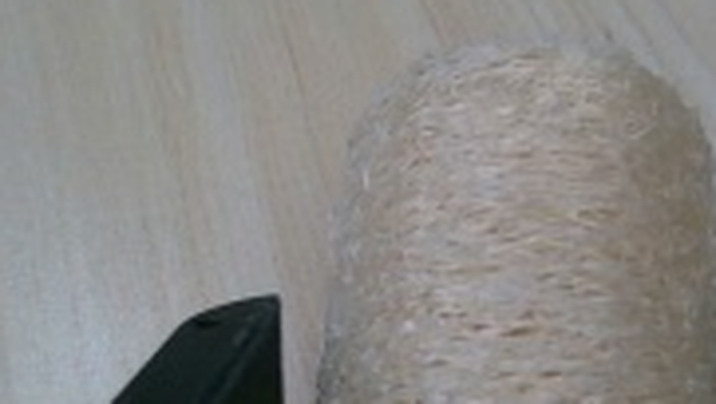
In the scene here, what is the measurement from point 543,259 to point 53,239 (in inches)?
3.73

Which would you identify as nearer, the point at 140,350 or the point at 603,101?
the point at 603,101

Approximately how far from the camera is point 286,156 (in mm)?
148

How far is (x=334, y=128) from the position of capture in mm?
149

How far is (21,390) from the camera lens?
135 millimetres

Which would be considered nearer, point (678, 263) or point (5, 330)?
point (678, 263)

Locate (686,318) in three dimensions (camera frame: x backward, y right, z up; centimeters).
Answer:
(-8.0, 3.2, -1.1)

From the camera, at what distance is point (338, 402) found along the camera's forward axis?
0.084 m

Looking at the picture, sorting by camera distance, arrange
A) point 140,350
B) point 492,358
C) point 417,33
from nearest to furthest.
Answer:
point 492,358, point 140,350, point 417,33

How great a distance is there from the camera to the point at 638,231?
0.083 m

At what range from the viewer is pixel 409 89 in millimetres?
100

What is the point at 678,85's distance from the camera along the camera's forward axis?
14.2 centimetres

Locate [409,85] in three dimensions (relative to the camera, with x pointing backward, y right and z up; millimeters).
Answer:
(-100, 6, 13)

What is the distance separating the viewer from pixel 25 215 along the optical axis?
0.150m

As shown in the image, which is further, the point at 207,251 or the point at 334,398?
the point at 207,251

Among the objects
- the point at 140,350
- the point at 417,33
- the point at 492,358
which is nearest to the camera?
the point at 492,358

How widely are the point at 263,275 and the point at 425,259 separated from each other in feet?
0.188

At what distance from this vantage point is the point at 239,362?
8.1cm

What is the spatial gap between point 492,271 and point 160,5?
10.9cm

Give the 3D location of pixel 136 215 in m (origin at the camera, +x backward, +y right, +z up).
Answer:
(-0.147, -0.036, -0.003)

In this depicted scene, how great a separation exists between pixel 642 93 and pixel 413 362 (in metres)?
0.039

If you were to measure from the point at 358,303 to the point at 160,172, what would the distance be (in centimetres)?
7.1
